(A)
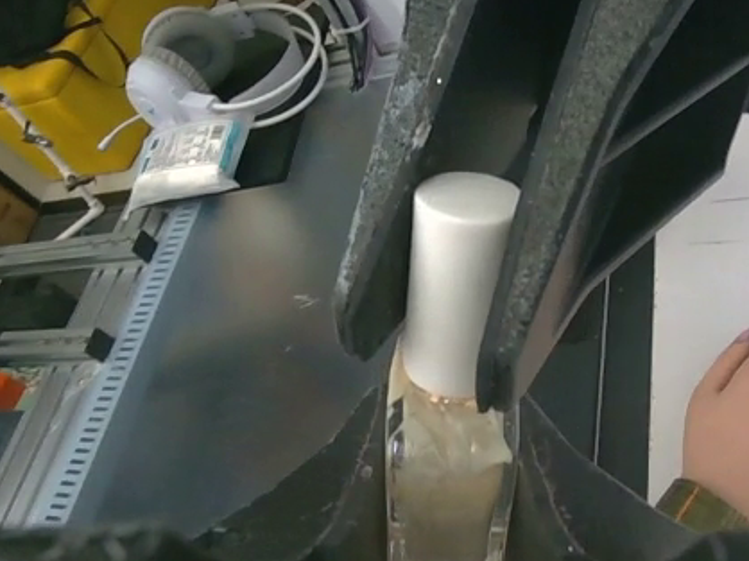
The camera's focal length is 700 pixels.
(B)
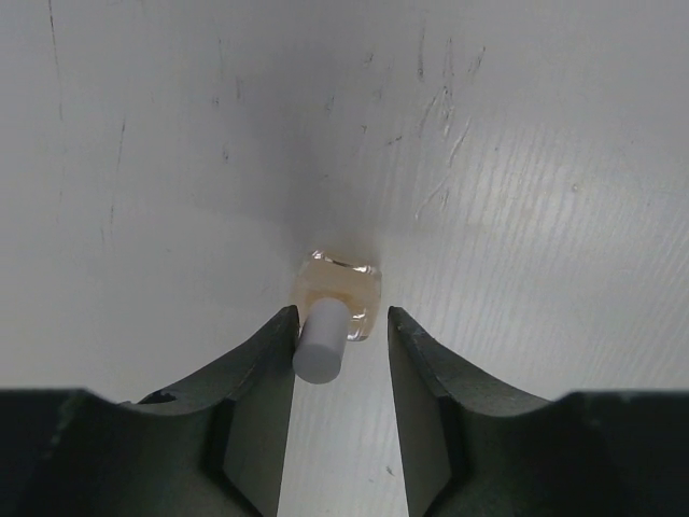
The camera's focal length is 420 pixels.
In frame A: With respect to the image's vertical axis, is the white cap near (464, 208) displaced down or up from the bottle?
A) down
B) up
B) up
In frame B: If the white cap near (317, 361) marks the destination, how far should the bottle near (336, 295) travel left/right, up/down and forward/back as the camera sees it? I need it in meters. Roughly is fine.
0.01m to the left, then 0.02m down, then 0.03m back
